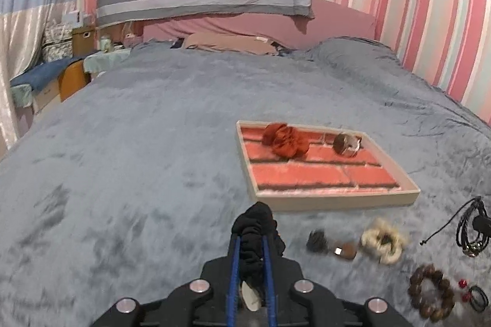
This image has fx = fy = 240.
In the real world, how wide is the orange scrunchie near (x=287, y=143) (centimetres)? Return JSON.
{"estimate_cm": 9.0}

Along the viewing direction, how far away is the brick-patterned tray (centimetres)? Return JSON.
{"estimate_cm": 42.8}

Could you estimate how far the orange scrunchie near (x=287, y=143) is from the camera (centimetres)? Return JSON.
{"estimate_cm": 47.2}

